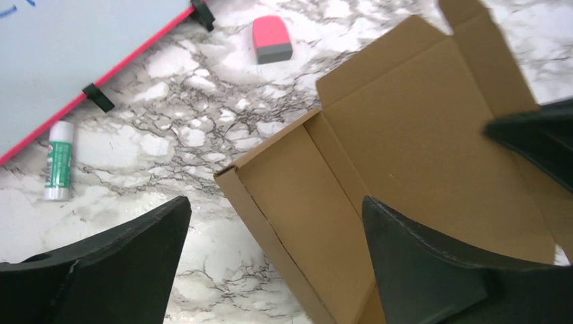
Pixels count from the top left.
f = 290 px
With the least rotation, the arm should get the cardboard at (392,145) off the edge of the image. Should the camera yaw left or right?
left
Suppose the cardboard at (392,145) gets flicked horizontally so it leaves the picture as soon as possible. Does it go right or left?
right
